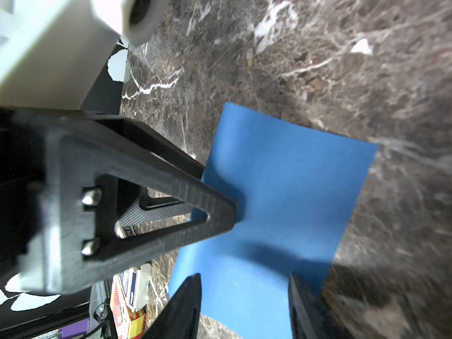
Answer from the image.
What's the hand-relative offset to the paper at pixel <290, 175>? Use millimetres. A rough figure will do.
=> Right 24 mm, up 45 mm, forward 23 mm
